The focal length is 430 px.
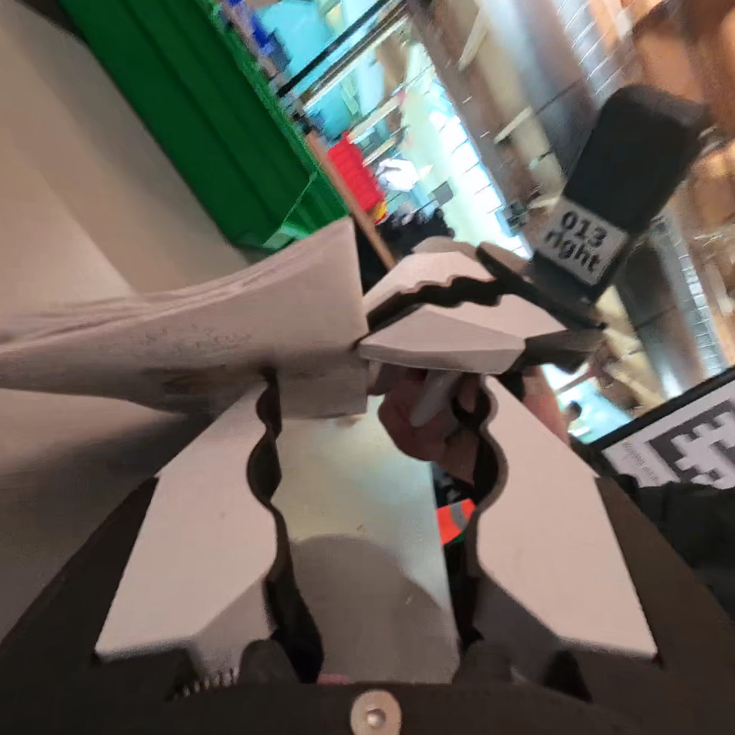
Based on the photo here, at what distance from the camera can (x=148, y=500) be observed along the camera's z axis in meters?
0.083

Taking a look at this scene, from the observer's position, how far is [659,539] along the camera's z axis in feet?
0.233

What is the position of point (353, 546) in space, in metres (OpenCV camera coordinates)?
(-0.010, 0.125, 0.279)

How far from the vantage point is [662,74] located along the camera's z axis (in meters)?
3.478

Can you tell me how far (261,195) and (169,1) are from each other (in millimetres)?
154

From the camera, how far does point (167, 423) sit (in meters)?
0.200

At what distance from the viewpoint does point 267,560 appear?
69 millimetres

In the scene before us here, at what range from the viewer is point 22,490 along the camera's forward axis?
0.128 metres

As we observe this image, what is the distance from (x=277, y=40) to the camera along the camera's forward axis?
172.40 inches

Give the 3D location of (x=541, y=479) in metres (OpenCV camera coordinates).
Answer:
(0.036, 0.024, 0.086)

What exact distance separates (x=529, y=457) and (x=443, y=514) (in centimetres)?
179.5

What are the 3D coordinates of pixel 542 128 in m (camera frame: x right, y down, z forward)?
(1.548, -2.044, 4.042)

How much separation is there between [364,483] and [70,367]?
28.7cm

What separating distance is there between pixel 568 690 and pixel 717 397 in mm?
903

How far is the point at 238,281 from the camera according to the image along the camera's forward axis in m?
0.099

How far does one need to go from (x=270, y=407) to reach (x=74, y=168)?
240mm

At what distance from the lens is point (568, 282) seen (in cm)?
23.7
